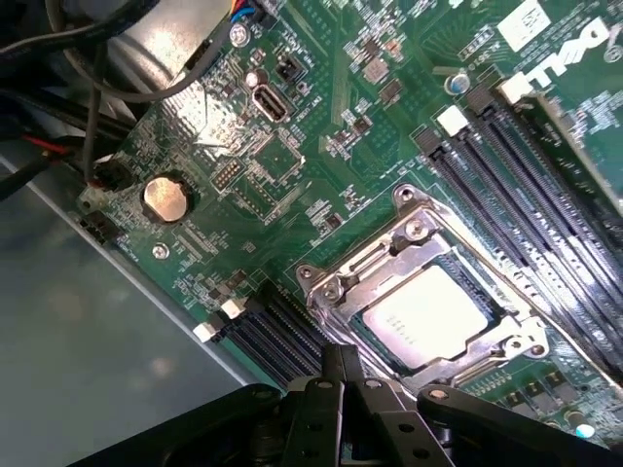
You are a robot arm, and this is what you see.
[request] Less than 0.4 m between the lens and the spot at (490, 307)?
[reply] yep
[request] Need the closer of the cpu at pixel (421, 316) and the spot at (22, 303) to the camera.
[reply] the cpu at pixel (421, 316)
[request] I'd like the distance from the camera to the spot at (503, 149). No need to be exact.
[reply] ~0.14 m
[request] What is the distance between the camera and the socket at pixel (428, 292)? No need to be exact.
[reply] ~0.16 m
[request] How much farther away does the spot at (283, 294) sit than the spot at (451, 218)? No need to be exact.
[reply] ~0.03 m
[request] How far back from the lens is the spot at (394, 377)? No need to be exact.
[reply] ~0.18 m
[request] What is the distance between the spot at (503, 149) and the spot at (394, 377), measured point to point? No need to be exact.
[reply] ~0.11 m
